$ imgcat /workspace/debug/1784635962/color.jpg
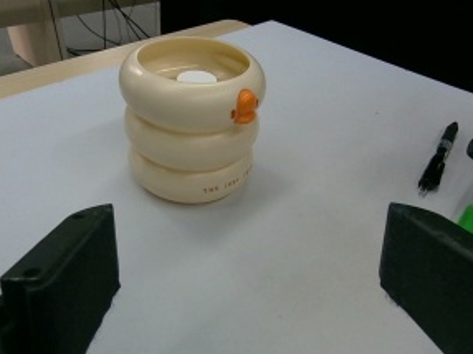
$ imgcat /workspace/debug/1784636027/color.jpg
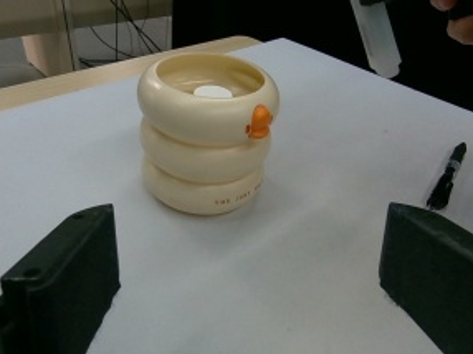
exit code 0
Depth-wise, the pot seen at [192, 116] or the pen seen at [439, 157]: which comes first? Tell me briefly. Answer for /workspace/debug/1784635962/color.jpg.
The pot, I think.
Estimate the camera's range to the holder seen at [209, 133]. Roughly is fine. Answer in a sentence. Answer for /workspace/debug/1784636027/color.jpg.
The depth is 9 inches.
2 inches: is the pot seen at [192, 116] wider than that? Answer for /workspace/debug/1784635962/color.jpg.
yes
